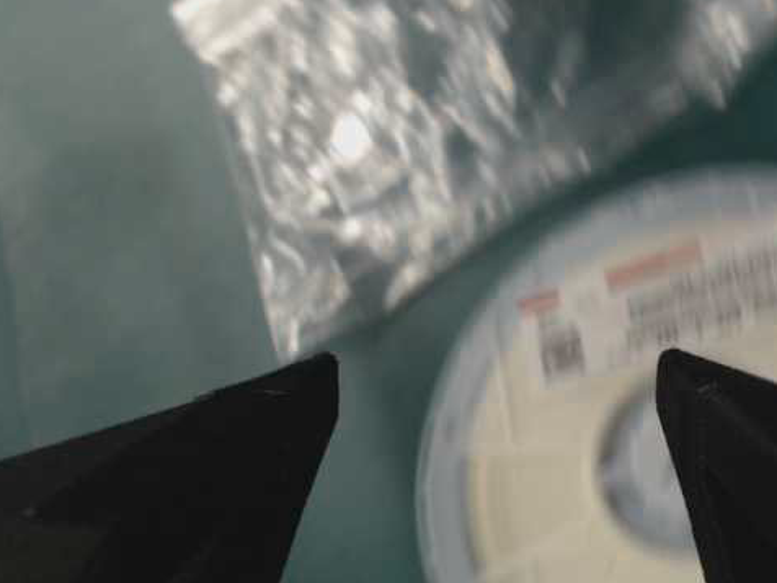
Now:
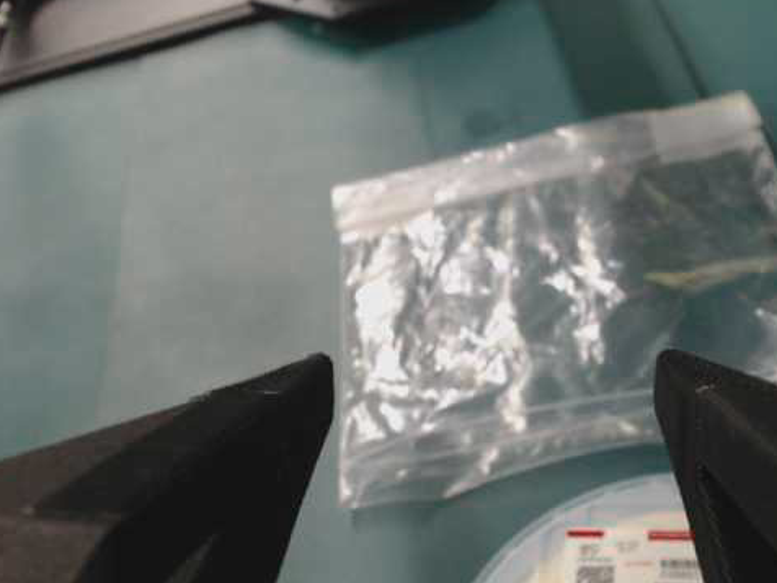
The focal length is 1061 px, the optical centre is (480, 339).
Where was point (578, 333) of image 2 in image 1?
[478, 75]
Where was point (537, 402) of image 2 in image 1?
[454, 167]
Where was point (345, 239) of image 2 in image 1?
[203, 54]
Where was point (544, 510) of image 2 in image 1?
[492, 287]
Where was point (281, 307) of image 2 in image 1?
[162, 159]
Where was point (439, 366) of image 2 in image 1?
[340, 164]
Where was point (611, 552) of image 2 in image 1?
[571, 313]
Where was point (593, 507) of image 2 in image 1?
[539, 264]
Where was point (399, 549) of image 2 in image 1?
[353, 382]
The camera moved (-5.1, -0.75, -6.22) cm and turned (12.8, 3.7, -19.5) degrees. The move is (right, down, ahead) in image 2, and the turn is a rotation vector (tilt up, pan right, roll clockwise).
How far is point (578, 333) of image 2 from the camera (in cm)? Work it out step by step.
Match in image 1: (478, 75)
Lens distortion: small
With the camera's turn undone = (478, 75) rotated by (-12.8, -3.7, 19.5) degrees = (458, 315)
Disparity in x = 458 - 578 = -120 px
Pixels from centre = 458 - 480 = -22 px
Depth = (focal length · move right - pixels from centre · move ahead) / disparity = (1061 · (-5.1) - (-22) · (-6.22)) / (-120) = (-5411.1 - 136.84) / (-120) = -5547.94 / (-120) = 46.2 cm
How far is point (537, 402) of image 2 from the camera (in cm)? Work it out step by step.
Match in image 1: (454, 167)
Lens distortion: small
With the camera's turn undone = (454, 167) rotated by (-12.8, -3.7, 19.5) degrees = (406, 391)
Disparity in x = 406 - 537 = -131 px
Pixels from centre = 406 - 480 = -74 px
Depth = (focal length · move right - pixels from centre · move ahead) / disparity = (1061 · (-5.1) - (-74) · (-6.22)) / (-131) = (-5411.1 - 460.28) / (-131) = -5871.38 / (-131) = 44.8 cm
